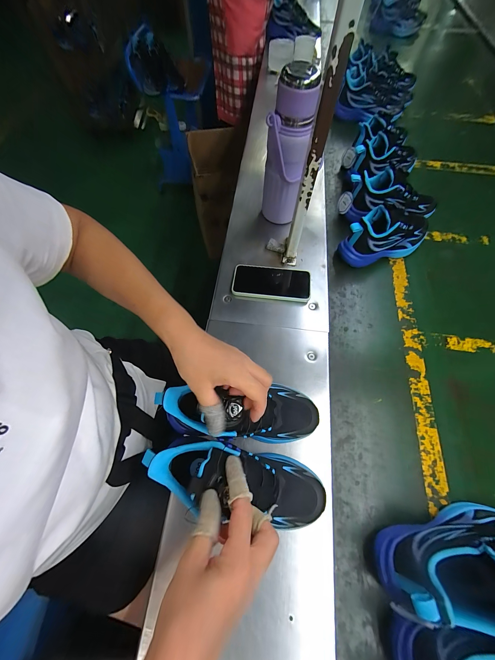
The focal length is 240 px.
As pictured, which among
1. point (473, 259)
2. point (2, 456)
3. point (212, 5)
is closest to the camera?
point (2, 456)

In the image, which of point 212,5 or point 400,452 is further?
point 212,5

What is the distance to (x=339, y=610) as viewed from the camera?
31.9 centimetres

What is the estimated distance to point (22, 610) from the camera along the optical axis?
673 mm

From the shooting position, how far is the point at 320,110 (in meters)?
0.318

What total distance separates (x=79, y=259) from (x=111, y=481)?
288 mm

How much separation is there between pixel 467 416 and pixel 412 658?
1.111ft

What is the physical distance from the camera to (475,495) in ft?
1.234

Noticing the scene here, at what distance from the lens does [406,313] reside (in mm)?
518

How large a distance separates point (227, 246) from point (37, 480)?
1.691 feet

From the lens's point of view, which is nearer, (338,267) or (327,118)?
(327,118)

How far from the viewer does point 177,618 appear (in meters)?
0.173

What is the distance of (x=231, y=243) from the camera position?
590 millimetres

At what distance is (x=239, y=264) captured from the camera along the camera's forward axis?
0.539 metres

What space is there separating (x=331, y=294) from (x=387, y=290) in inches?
4.95

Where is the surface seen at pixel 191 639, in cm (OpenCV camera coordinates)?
(-3.9, 21.3, 16.6)

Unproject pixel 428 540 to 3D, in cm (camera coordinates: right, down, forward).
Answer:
(22.9, 26.7, 30.6)

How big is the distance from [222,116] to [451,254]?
4.098 ft

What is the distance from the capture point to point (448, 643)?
0.261 meters

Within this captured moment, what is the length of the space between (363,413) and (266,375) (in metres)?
0.251

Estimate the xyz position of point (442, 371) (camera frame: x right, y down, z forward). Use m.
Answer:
(0.371, 0.080, 0.462)

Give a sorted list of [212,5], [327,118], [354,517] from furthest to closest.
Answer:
[212,5] > [354,517] > [327,118]

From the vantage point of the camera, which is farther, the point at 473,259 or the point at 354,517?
the point at 473,259
